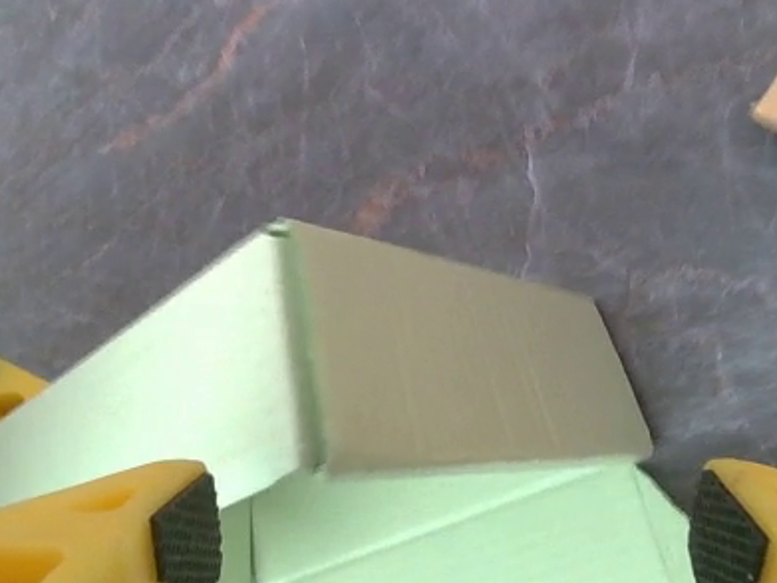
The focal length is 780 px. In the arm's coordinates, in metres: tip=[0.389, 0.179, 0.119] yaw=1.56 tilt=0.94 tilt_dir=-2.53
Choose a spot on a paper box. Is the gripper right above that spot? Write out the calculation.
Paper box: at (418, 432)
Going straight down, the gripper lands at: (742, 454)
Offset right in the picture ≈ -0.023 m
Offset up in the picture ≈ 0.006 m
Picture right, in the arm's axes = (cos(yaw), sin(yaw)) = (cos(1.56), sin(1.56)) = (0.011, 1.000)
Picture up, in the arm's axes = (-sin(yaw), cos(yaw)) = (-1.000, 0.011)
Move = offset right × picture right + offset up × picture up = -0.023 × (0.011, 1.000) + 0.006 × (-1.000, 0.011) = (-0.006, -0.023) m
New position = tip + move = (0.389, 0.179) + (-0.006, -0.023) = (0.383, 0.156) m
Length of the move = √((-0.006)² + (-0.023)²) = 0.024 m
Lined up (within 0.02 m)? 0.024 ≥ 0.02, so no
